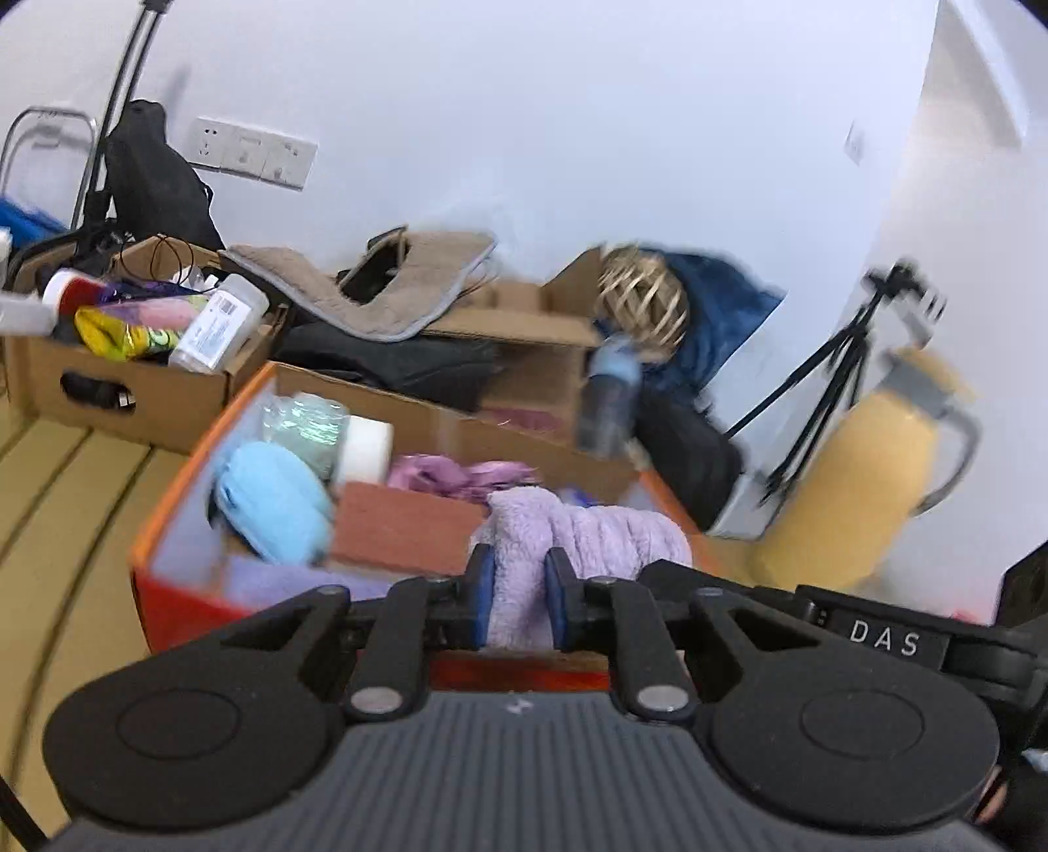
camera proximity the white roll seen at (367, 449) vs the tripod seen at (838, 383): white roll
camera range to the beige mat seen at (376, 318) (millimeters): 446
farther from camera (the yellow jug seen at (851, 485) vs the pink cloth seen at (459, 472)): yellow jug
foreground pick, the orange box seen at (171, 590) vs the wicker ball seen at (644, 302): orange box
